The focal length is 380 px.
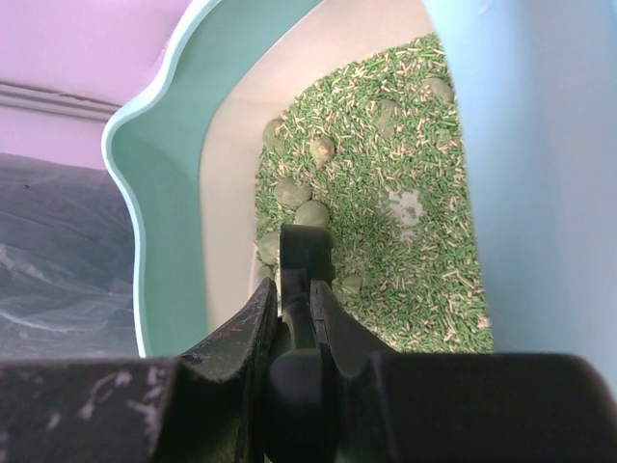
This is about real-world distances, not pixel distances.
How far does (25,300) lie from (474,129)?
31.2 cm

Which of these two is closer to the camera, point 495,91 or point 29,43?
point 495,91

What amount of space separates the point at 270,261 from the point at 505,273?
286mm

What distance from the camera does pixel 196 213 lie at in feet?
1.123

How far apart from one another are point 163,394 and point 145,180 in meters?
0.288

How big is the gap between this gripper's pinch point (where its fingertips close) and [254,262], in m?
0.230

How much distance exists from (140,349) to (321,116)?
22.5 centimetres

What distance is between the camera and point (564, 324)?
78mm

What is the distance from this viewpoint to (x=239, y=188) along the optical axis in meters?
0.369

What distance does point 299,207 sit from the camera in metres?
0.333

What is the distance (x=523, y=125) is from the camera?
0.085 m

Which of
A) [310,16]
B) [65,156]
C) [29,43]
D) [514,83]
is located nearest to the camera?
[514,83]

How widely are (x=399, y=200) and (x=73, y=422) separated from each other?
26.7 cm

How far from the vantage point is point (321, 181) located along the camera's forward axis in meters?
0.324

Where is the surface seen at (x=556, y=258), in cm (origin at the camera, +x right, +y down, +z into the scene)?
(5.3, 0.5, 8.0)

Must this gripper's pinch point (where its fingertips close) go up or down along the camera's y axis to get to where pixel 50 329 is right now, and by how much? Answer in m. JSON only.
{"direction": "down", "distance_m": 0.050}

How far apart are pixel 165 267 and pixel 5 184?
5.57 inches

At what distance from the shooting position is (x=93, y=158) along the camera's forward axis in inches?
29.72

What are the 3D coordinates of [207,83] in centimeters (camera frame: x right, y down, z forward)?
(-7.3, -11.0, 27.3)

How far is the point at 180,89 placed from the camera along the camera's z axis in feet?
0.850

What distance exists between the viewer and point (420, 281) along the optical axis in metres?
0.260

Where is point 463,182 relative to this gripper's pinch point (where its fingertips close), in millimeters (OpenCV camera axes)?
(101, -53, 87)

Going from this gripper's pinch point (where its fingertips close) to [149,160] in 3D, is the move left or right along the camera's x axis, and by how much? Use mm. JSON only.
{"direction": "left", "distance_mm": 122}

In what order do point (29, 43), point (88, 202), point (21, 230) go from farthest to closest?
point (29, 43), point (88, 202), point (21, 230)

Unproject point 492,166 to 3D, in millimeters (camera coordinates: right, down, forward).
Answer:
(43, -16, 88)

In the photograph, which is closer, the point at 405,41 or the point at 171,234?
the point at 405,41

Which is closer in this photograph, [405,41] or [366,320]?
[405,41]
